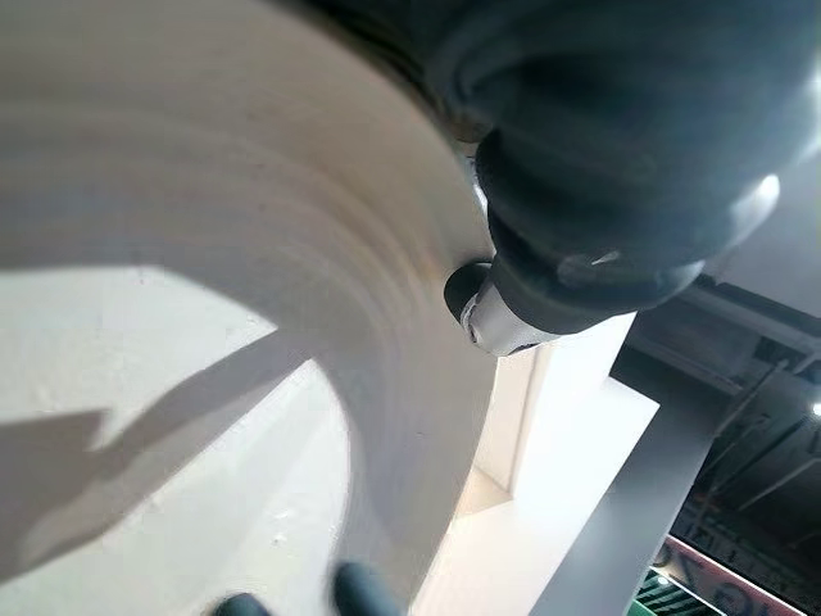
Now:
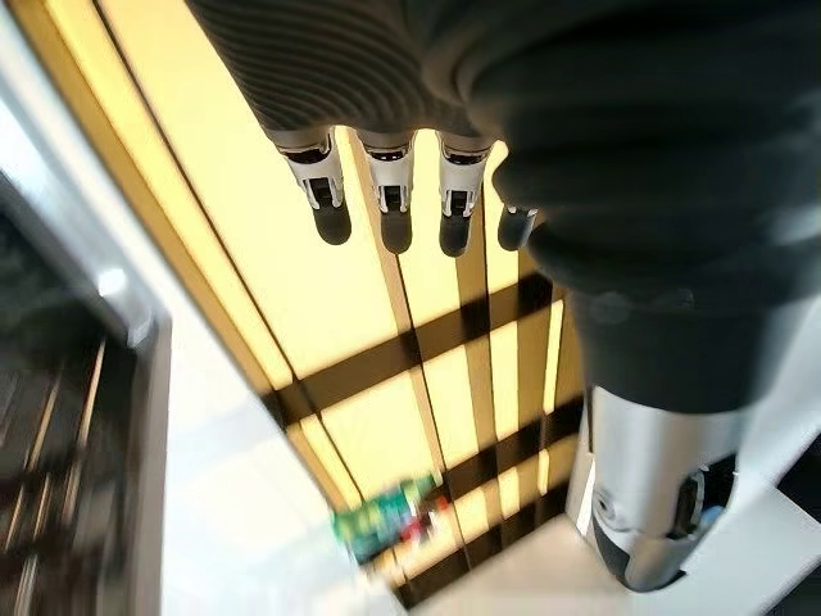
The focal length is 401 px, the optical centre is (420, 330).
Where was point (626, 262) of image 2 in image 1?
on the gripper
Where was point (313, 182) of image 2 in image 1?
moved
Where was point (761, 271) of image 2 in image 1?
on the gripper
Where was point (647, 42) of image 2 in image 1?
on the gripper
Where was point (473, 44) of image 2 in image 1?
on the gripper
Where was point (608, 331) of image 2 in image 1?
on the gripper
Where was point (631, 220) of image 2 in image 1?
on the gripper
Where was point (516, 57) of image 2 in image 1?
on the gripper
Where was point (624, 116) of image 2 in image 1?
on the gripper
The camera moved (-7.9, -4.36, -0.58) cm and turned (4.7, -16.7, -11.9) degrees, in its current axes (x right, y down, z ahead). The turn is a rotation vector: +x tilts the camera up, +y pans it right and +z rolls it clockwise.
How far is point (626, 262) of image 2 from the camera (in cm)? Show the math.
Match in image 1: it moves with the camera, so can't triangulate
Depth ~ 5.9 cm
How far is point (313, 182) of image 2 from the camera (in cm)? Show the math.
Match in image 1: it moved, so can't triangulate
Depth ~ 13.7 cm
